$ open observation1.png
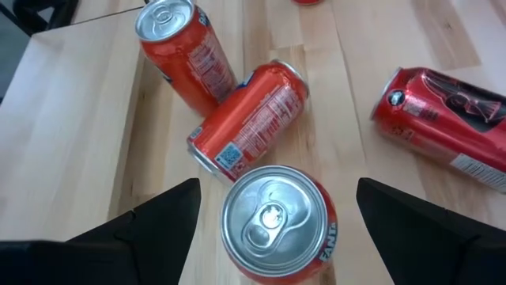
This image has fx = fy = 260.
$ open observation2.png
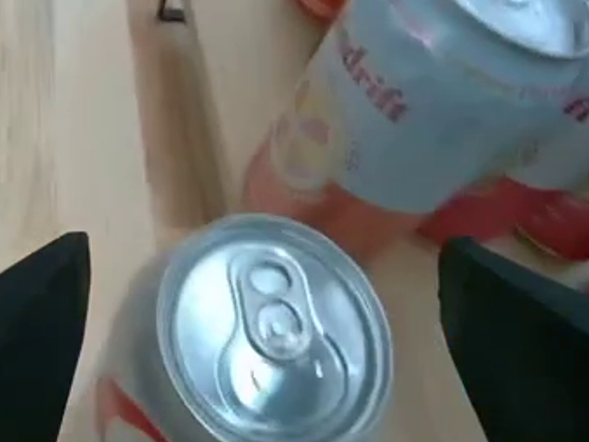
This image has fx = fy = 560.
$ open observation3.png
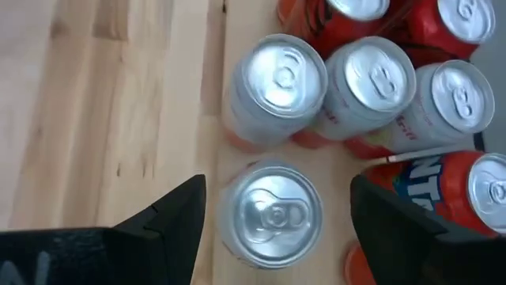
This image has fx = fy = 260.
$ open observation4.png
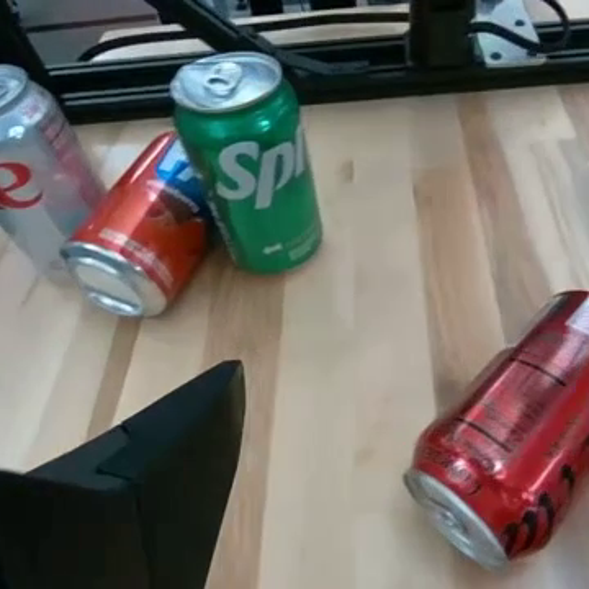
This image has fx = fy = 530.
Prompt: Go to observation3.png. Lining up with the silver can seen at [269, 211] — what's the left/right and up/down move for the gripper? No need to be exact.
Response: 0 inches left, then 1 inch down

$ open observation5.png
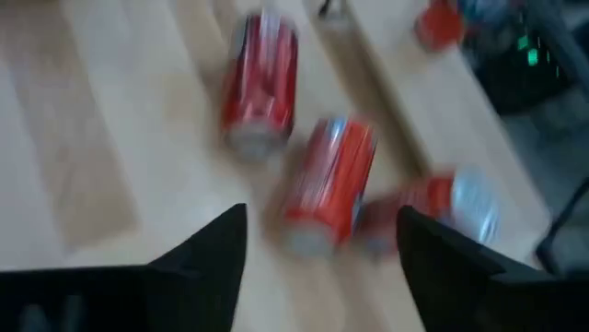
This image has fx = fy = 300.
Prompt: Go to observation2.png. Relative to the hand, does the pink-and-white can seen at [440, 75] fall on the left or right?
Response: Right

